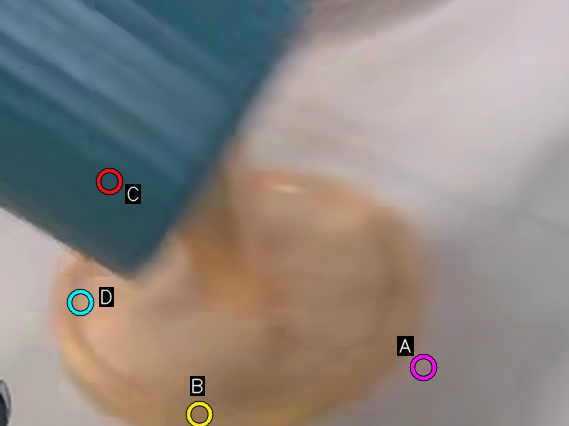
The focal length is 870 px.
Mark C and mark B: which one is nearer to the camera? mark C
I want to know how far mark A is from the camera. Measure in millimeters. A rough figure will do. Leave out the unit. 247
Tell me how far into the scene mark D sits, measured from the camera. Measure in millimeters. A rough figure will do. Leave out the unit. 284
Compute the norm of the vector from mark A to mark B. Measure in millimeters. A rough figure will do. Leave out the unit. 65
